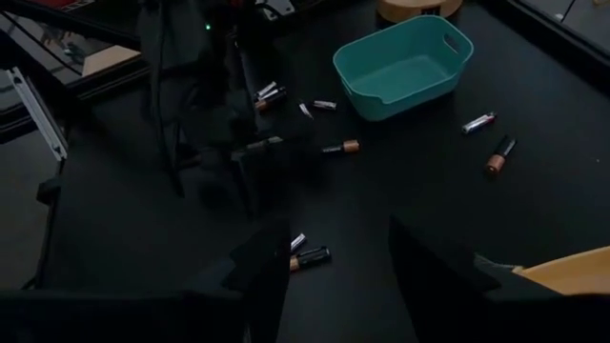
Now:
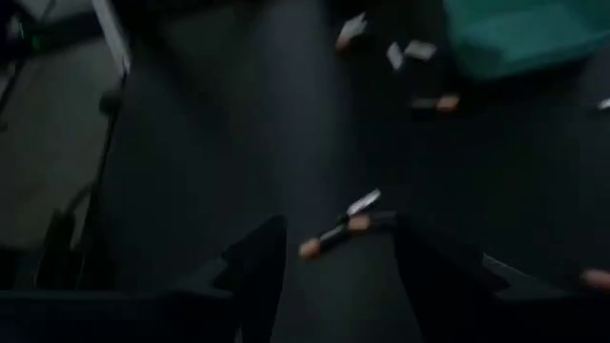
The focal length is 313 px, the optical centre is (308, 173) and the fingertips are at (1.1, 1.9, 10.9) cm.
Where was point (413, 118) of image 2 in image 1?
[326, 161]
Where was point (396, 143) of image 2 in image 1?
[315, 185]
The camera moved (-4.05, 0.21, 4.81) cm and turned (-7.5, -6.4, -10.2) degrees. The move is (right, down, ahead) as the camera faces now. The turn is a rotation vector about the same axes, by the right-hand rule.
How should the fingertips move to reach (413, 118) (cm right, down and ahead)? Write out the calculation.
In image 1: (326, 161)
Lens distortion: small
With the camera's turn undone = (326, 161) rotated by (7.5, 6.4, 10.2) degrees = (367, 126)
Parallax in x = 367 − 413 = -46 px
Pixels from centre = 367 − 308 = 59 px
Depth = (focal length × move right − pixels from centre × move ahead) ÷ parallax = (313 × (-4.05) − 59 × 4.81) ÷ (-46) = (-1267.65 − 283.79) ÷ (-46) = -1551.44 ÷ (-46) = 33.7 cm
Right of the camera = (x − centre x) × depth ÷ focal length = (413 − 308) × 33.7 ÷ 313 = 11.3 cm
Down from the camera = (y − centre y) × depth ÷ focal length = (118 − 173) × 33.7 ÷ 313 = -5.9 cm
From the fingertips = (right, down, depth) − fingertips = (11.3, -5.9, 33.7) − (1.1, 1.9, 10.9) = (10.2, -7.8, 22.8) cm
If I closed now, would that point be between the fingertips? no
